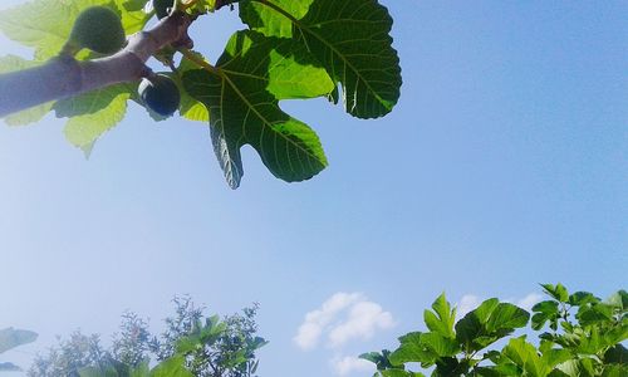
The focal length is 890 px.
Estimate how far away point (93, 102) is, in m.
0.677
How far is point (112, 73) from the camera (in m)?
0.507
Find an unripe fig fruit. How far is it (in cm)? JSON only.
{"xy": [98, 30], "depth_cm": 52.7}
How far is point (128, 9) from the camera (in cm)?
65.6
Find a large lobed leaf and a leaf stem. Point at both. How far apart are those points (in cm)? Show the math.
Large lobed leaf: at (259, 106), depth ≈ 68.9 cm
Leaf stem: at (199, 62), depth ≈ 64.3 cm
Offset across the image ≈ 4.9 cm
Depth offset = 68.9 - 64.3 = 4.6 cm
Straight-line distance = √(offset across the image² + depth offset²) = √(4.9² + 4.6²) = 6.7 cm
